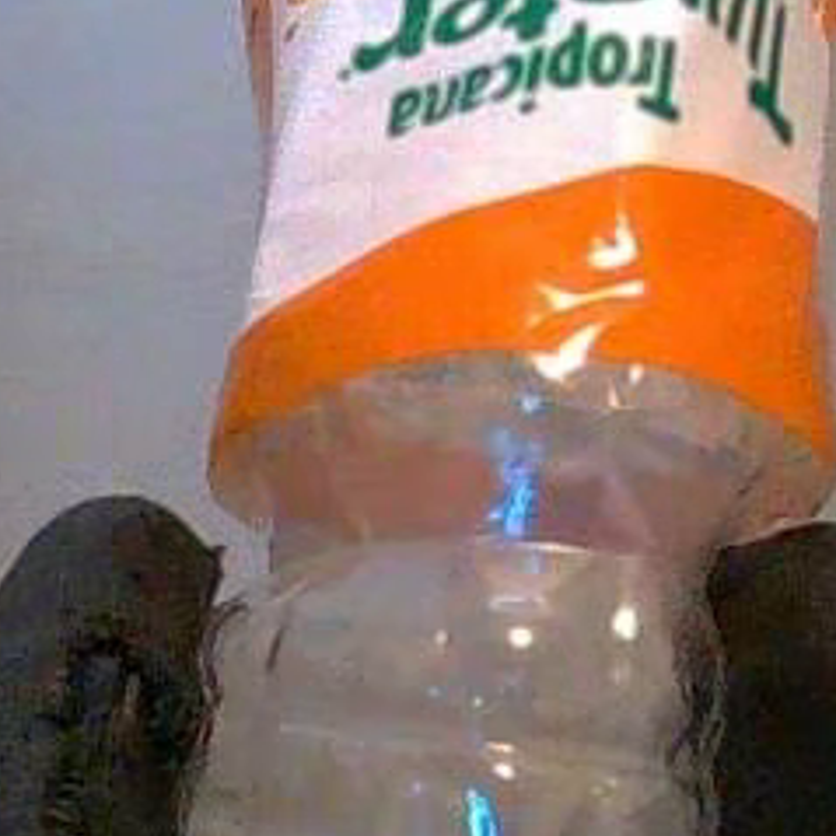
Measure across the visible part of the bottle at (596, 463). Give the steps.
Physical size: about 3.8 cm
Opposite edges: (214, 450), (829, 472)
Size in pixels = sqrt((829 - 214)^2 + (472 - 450)^2) = 615 px
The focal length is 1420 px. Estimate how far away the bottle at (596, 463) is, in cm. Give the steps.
Distance = focal length * physical size / size in pixels = 1420 * 3.8 / 615 = 8.8 cm
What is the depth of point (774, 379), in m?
0.082
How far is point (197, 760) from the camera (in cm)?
8.4
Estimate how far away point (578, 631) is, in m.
0.080
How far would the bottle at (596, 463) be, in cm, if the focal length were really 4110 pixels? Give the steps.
Distance = focal length * physical size / size in pixels = 4110 * 3.8 / 615 = 25.4 cm
